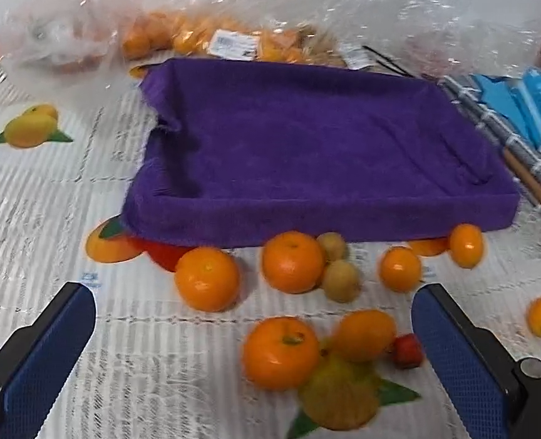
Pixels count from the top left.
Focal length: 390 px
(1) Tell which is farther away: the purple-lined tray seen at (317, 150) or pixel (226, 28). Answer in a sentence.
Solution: Measured from the camera, the farther of the purple-lined tray seen at (317, 150) and pixel (226, 28) is pixel (226, 28).
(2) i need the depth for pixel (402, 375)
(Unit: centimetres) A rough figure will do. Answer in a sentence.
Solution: Measured from the camera, pixel (402, 375) is 22 centimetres away.
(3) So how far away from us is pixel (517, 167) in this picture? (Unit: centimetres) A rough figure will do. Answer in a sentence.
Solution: From the lens, pixel (517, 167) is about 36 centimetres away.
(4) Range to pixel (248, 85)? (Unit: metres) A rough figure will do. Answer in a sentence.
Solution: Along the camera's viewing axis, pixel (248, 85) is 0.39 metres out.
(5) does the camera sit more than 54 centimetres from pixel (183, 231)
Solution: No
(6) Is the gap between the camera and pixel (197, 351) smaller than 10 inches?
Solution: Yes
